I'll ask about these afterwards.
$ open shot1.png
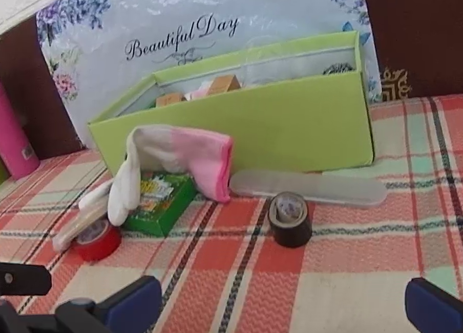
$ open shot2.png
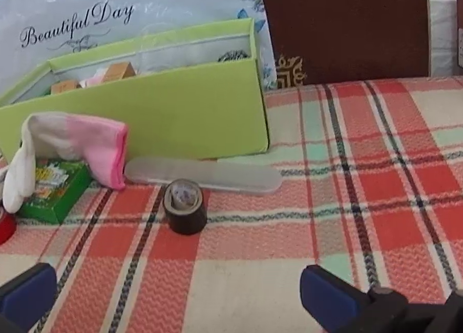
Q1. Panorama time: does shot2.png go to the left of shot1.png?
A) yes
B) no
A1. B) no

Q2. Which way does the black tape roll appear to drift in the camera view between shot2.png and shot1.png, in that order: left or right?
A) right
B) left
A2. A) right

